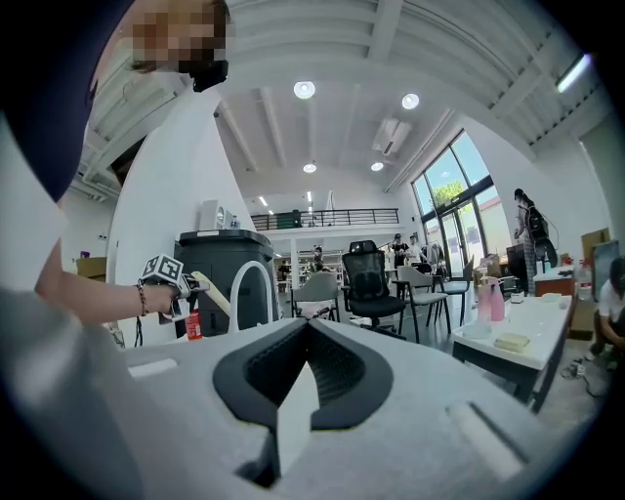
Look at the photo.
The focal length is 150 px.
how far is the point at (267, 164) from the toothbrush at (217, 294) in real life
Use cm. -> 738.6 cm
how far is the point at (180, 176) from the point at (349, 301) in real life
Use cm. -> 257.5 cm
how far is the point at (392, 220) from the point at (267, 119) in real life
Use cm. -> 670.2 cm
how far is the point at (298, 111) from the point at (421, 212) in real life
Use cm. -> 607.8 cm
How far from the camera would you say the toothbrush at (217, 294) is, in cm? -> 42.5 cm
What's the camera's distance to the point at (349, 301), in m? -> 1.494 m
